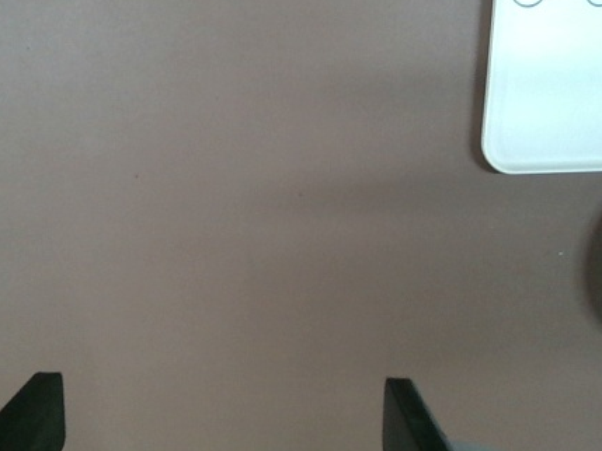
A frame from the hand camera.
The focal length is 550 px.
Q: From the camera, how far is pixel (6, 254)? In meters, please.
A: 0.507 m or so.
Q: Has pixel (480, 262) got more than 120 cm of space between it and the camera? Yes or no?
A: no
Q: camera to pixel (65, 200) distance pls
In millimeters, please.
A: Somewhere near 500 mm.
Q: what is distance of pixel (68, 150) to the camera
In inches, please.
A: About 19.1 in.
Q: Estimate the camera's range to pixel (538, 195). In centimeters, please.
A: About 56.1 cm from the camera.
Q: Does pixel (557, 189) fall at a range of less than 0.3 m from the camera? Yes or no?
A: no
